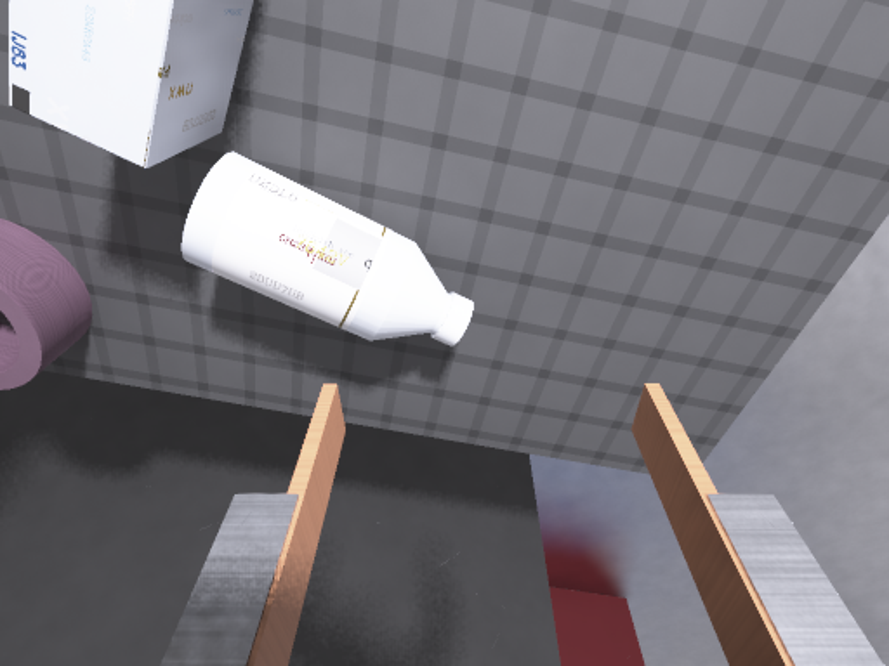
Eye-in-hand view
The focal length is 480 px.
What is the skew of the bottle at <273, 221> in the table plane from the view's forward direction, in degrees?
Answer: About 65°
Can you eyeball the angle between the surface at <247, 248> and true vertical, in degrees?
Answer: About 82°
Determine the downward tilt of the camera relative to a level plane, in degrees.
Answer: About 56°
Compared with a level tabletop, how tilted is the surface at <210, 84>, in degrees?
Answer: About 90°
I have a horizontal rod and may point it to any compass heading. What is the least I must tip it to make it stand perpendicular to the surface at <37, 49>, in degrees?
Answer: About 90°
